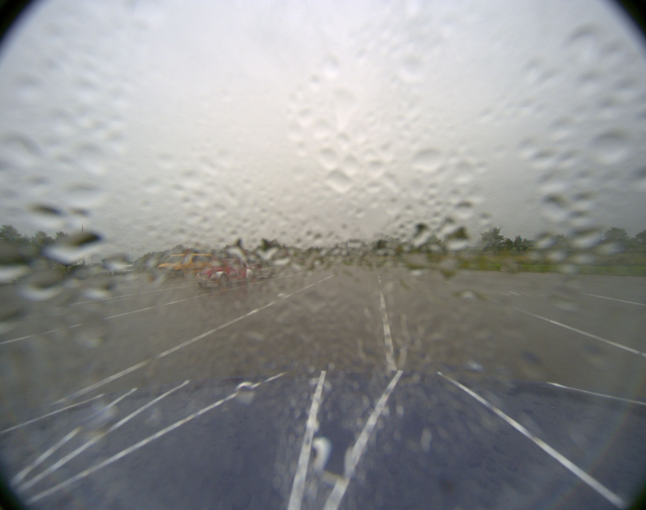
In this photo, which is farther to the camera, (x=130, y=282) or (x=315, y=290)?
(x=130, y=282)

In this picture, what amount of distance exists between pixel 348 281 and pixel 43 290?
1780cm

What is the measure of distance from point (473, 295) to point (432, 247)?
4410cm

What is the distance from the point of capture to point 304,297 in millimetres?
9160

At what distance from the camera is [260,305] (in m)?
7.81

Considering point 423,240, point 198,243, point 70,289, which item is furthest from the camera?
point 423,240

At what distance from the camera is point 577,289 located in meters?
9.47

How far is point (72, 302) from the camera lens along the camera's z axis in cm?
924

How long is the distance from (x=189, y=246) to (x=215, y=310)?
4176 cm

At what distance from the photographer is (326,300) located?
8.28 metres

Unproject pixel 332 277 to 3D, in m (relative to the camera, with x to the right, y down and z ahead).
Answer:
(0.61, 1.50, 17.16)

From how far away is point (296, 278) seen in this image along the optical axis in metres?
17.5

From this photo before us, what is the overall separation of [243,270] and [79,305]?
263 inches

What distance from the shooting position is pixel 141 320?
20.4 feet

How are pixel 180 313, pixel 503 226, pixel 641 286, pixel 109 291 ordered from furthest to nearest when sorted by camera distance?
1. pixel 503 226
2. pixel 109 291
3. pixel 641 286
4. pixel 180 313

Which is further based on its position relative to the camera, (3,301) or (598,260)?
(598,260)

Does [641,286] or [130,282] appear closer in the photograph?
[641,286]

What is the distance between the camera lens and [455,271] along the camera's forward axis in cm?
1795

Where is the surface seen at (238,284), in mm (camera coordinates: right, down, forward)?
(-5214, 1642, 13847)

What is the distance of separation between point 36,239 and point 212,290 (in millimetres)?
29395

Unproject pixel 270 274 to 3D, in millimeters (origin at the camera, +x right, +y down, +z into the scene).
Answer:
(-3943, 1239, 16527)

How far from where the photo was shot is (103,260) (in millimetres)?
68975

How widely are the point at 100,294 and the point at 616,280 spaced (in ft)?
82.0
